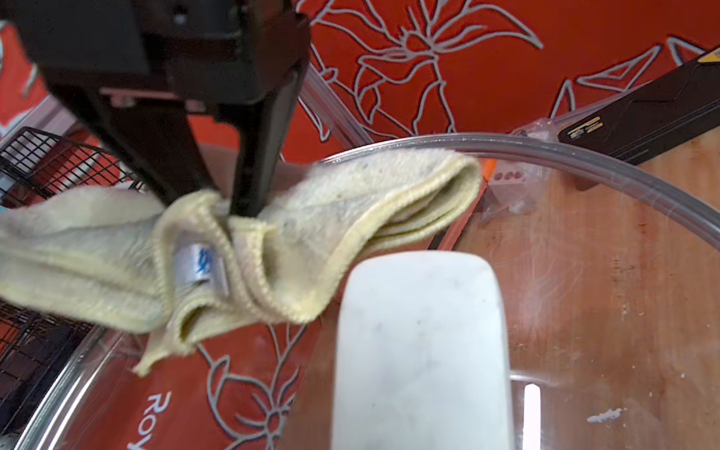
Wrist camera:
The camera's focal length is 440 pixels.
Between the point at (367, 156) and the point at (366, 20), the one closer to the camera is the point at (367, 156).
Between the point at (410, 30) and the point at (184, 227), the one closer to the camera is the point at (184, 227).
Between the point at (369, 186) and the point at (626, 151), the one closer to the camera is the point at (369, 186).
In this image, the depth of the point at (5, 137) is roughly 0.465 m.
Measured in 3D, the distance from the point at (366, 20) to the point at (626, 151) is 0.411 m.
